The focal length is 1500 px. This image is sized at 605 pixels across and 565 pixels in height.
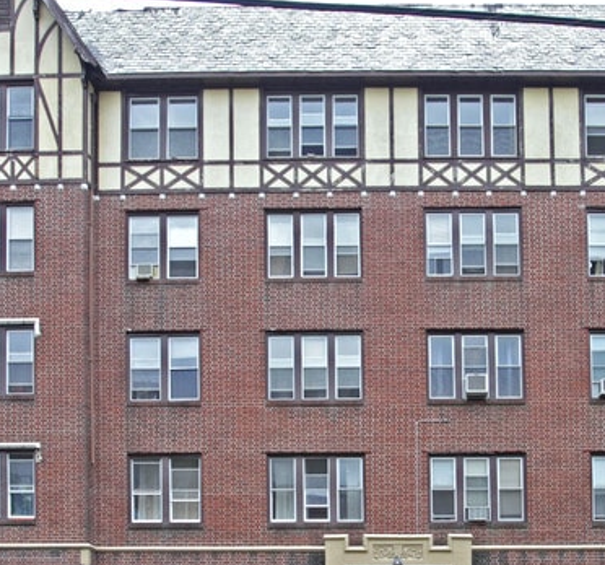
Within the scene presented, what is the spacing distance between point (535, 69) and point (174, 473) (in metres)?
12.8

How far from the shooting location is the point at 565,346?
115 ft

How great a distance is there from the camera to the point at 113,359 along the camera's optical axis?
35.6m

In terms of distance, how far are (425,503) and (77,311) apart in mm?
9223

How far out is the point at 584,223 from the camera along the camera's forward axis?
35435mm

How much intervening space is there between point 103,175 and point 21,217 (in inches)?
84.6

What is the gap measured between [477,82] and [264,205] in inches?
231

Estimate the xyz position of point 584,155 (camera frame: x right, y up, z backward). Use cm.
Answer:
(675, 304, -3575)

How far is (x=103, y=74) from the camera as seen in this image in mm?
35737

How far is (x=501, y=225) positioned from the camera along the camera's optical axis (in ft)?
117

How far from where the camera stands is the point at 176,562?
34.7 m

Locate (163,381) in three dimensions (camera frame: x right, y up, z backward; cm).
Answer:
(-327, -234, -3555)

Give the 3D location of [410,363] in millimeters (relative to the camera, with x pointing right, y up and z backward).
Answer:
(2542, -1910, -35170)

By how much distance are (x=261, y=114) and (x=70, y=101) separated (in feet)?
14.6

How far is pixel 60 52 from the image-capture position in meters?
35.5

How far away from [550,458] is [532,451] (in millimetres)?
446

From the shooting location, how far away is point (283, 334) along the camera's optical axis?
117 ft

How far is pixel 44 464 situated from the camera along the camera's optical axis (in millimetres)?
34645
